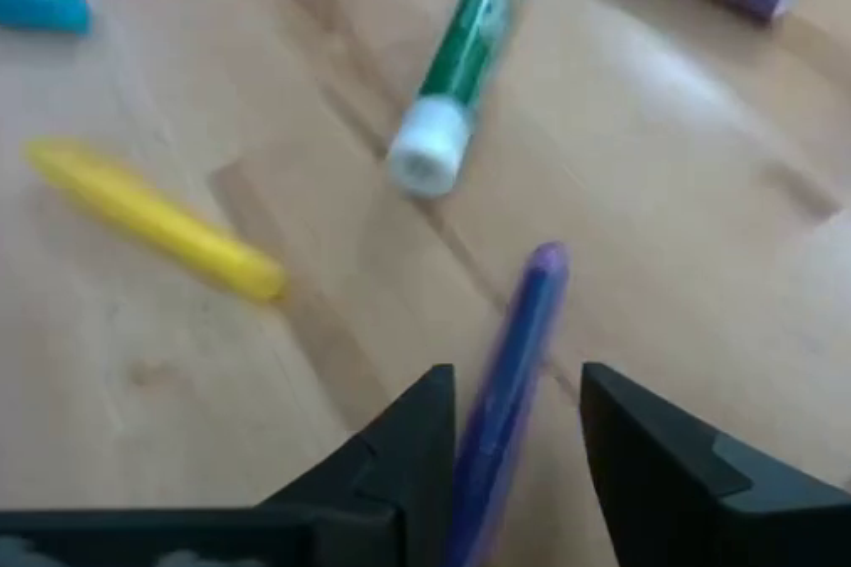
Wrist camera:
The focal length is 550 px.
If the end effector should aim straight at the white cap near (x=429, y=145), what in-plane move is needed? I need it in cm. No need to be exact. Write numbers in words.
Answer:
left two centimetres and up four centimetres
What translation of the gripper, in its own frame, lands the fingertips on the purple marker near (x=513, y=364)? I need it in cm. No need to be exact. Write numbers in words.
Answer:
left zero centimetres, up zero centimetres and forward one centimetre
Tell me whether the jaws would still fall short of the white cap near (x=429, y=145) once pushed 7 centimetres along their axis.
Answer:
no
